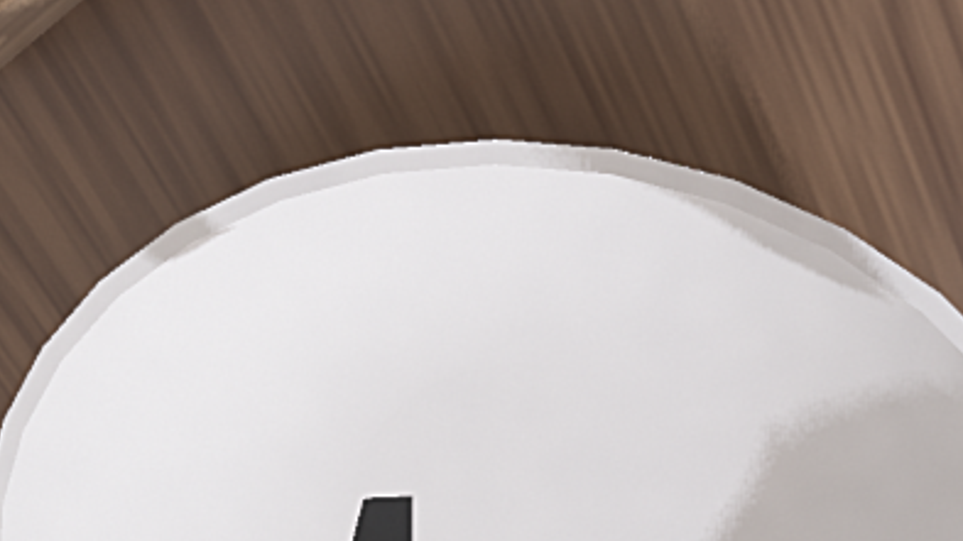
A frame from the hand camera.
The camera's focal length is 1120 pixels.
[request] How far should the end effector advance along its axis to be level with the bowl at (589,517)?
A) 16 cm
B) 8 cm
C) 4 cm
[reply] C)
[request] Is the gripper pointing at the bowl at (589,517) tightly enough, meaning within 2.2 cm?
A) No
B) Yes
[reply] A)
